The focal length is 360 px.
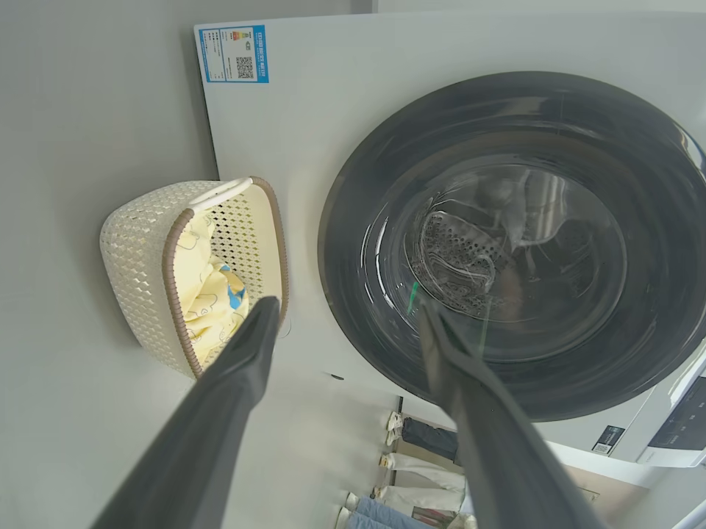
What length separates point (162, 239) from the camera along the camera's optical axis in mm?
372

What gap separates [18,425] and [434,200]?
563mm

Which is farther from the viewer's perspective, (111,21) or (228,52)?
(228,52)

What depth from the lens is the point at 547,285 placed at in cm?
51.7

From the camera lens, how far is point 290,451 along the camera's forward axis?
1.196 metres

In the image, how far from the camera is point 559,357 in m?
0.510

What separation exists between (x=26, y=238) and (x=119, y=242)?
0.083 m

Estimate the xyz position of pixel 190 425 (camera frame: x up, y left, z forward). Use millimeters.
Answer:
(-31, 31, 70)

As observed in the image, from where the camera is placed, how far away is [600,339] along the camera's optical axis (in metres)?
0.478

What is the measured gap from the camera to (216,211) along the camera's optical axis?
1.841 feet

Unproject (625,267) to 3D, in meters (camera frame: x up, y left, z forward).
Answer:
(-0.004, -0.329, 0.438)

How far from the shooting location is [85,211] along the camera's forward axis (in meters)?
0.404

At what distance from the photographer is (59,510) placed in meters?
0.440

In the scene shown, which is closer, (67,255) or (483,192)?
(67,255)

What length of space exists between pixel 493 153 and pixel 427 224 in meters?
0.150

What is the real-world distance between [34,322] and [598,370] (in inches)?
26.70

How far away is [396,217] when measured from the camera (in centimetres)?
50.7

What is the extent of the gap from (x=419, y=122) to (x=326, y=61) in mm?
138

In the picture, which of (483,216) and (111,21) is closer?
(111,21)

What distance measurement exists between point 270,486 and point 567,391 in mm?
924

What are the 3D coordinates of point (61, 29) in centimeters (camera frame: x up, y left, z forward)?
(23.7, 29.4, 34.0)
